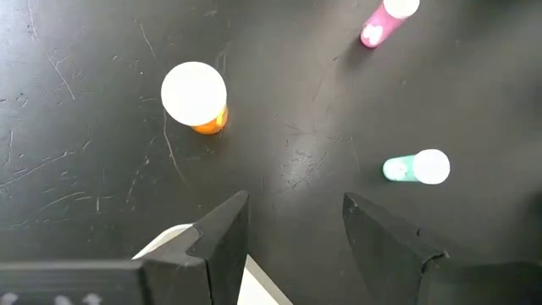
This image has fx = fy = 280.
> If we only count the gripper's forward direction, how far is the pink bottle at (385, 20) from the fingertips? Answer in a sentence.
The approach depth from the fingertips to the pink bottle at (385, 20) is about 15.8 centimetres.
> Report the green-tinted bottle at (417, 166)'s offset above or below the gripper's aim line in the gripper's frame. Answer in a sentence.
For the arm to point straight at the green-tinted bottle at (417, 166), its up/down shift in gripper coordinates is 2.3 centimetres down.
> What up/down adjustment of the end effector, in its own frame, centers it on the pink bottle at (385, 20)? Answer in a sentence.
For the arm to point straight at the pink bottle at (385, 20), its up/down shift in the gripper's own frame is 8.3 centimetres up.
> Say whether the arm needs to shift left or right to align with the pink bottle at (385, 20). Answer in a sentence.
Measured against the claw, the pink bottle at (385, 20) lies right.
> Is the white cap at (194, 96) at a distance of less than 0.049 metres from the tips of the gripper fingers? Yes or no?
no
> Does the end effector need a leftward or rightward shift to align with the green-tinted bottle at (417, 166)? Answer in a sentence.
With respect to the fingers, the green-tinted bottle at (417, 166) is located on the right.
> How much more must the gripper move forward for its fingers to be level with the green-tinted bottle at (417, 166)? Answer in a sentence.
The fingertips would draw even with the green-tinted bottle at (417, 166) after a forward move of 9.5 centimetres.
